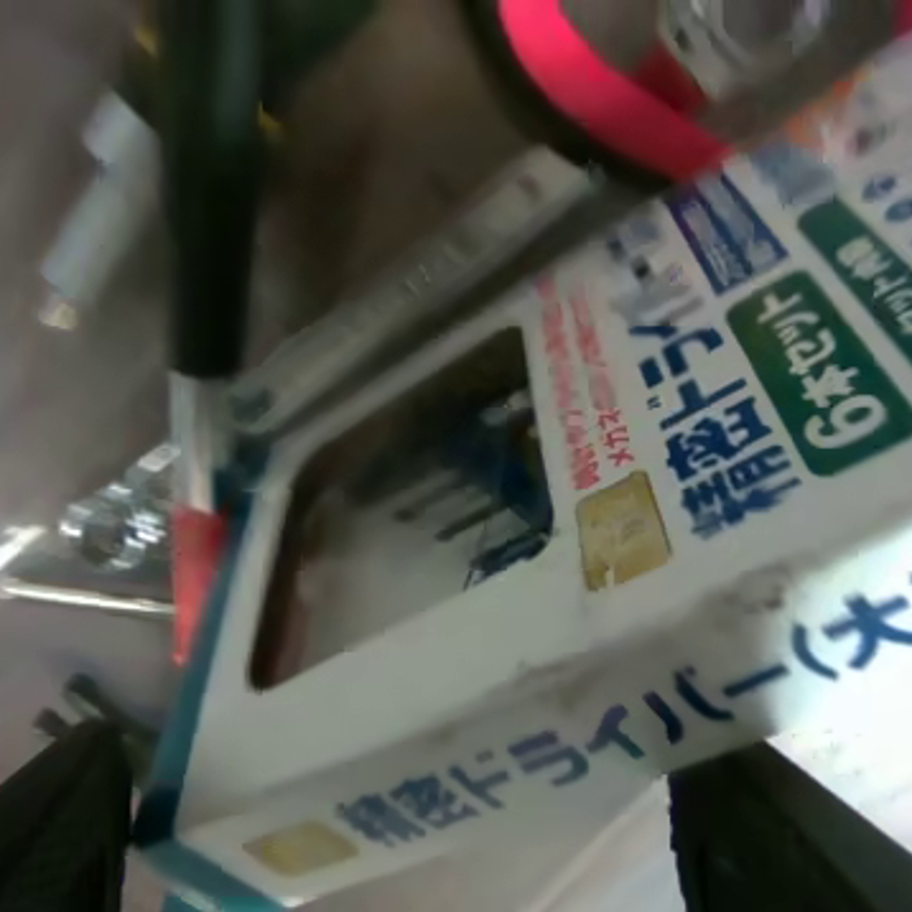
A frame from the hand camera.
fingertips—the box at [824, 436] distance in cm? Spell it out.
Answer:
six centimetres
